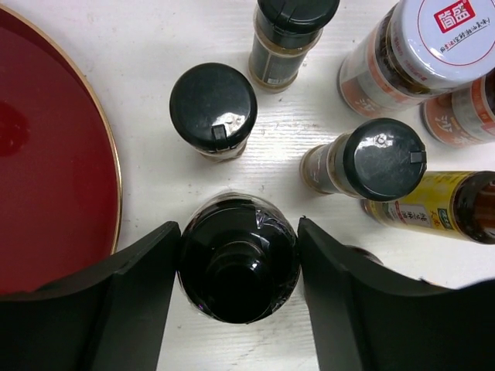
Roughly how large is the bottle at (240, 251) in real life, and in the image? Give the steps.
True size ~ 5.2 cm
Edge pixels: (227, 321), (251, 196)
Size in pixels = sqrt((251 - 227)**2 + (321 - 196)**2) = 127 px
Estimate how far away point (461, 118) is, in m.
0.212
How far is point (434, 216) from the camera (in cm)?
16.6
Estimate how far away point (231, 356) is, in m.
0.246
